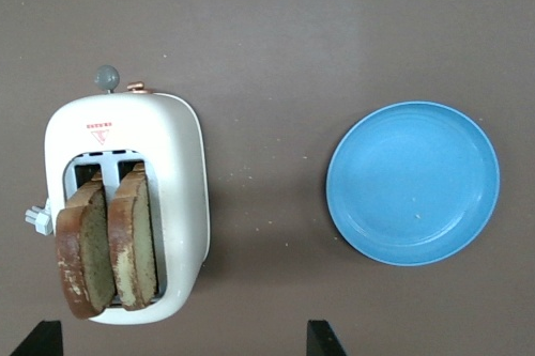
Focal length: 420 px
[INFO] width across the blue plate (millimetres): 198
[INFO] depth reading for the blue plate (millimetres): 502
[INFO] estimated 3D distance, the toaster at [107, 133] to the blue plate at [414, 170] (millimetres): 366
